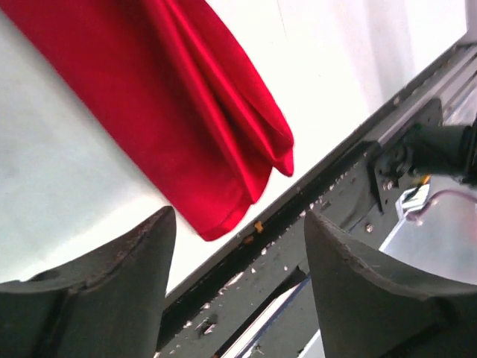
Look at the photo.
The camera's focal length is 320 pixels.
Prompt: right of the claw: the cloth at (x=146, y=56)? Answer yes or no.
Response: no

